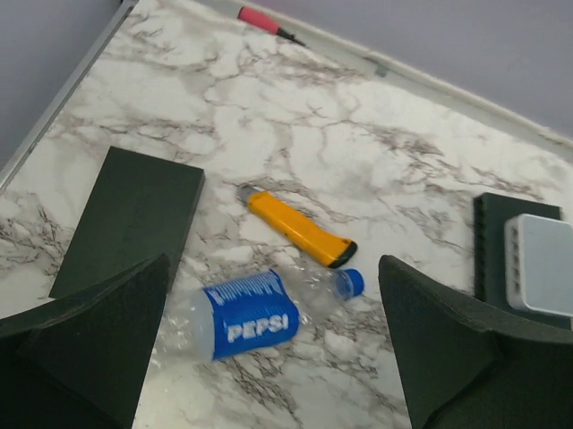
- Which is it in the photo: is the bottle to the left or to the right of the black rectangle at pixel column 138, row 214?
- right
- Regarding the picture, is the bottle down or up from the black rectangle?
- down
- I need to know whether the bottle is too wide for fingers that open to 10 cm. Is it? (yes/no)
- no
